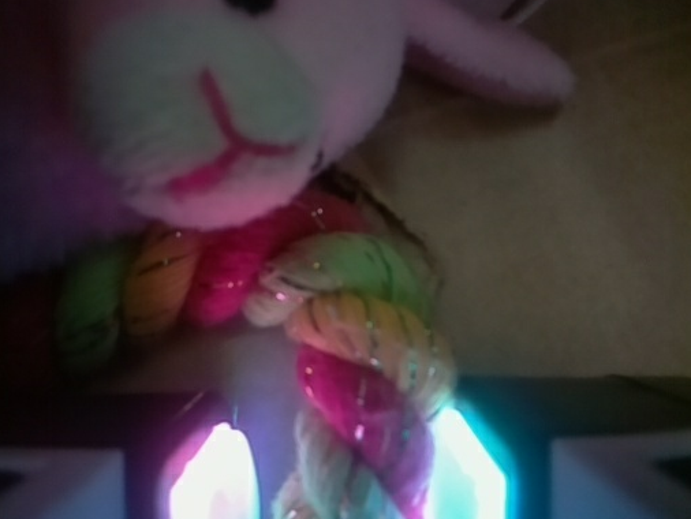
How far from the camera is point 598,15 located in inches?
2.83

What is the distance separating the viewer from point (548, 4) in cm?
7.2

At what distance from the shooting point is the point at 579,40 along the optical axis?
0.233 ft

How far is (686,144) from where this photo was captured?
0.222 ft

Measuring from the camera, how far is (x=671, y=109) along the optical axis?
2.70 inches

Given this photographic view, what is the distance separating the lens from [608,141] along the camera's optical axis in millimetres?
68

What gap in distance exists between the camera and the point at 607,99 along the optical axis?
0.07m

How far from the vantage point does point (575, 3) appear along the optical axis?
7.2 centimetres

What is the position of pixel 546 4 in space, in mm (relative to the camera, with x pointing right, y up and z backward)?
(33, 41, -72)

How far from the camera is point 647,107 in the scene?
0.07 m
